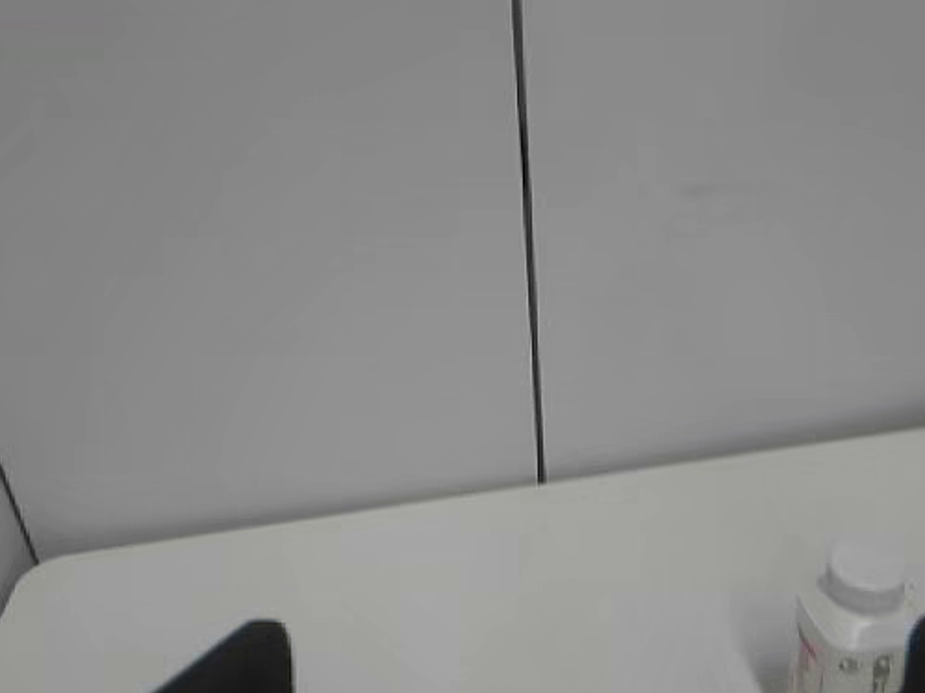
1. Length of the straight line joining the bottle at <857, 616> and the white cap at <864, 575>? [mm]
19 mm
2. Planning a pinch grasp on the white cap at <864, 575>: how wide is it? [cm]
3.3 cm
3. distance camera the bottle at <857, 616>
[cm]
41.8 cm
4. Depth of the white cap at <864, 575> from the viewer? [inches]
16.5 in
